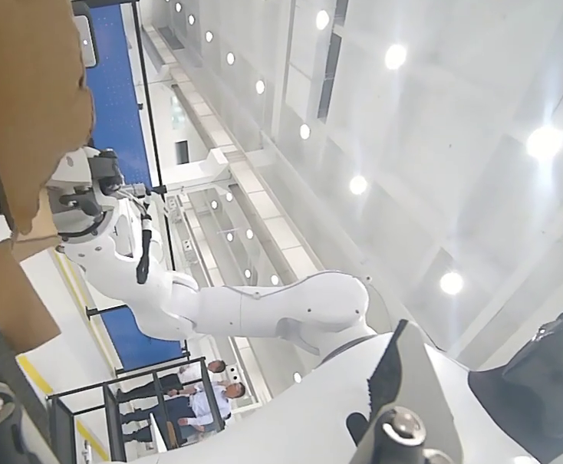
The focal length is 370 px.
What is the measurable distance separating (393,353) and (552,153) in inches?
159.39

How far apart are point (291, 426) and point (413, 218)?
175.07 inches

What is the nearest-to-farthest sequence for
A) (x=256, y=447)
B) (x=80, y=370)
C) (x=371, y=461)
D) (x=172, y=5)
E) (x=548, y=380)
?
(x=371, y=461)
(x=256, y=447)
(x=548, y=380)
(x=80, y=370)
(x=172, y=5)

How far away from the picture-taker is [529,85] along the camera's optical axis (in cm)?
351.6

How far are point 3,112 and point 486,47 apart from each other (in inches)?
169.44

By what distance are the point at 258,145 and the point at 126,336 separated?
4.04 m

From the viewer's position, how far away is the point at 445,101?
4.11 metres

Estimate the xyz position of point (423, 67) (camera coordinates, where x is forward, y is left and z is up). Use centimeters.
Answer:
(421.9, -136.3, 158.2)

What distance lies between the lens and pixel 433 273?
177.41 inches

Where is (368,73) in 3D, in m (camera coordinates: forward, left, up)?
(4.748, -0.946, 1.759)

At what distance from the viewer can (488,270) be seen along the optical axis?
4042mm

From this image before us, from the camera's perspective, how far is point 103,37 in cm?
255.3

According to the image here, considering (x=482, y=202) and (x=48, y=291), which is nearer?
(x=48, y=291)

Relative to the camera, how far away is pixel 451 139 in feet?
13.60

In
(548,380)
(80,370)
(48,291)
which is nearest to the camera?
(548,380)

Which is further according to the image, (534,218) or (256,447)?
(534,218)

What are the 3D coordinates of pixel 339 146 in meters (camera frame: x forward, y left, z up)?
(5.335, -0.729, 1.100)

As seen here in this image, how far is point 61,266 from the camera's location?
3.29 metres

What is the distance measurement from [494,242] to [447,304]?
853mm

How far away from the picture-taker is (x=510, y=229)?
12.649 ft

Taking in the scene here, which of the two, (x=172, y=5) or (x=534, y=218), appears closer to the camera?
(x=534, y=218)

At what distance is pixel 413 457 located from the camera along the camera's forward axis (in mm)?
71

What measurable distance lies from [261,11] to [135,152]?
3.83 meters
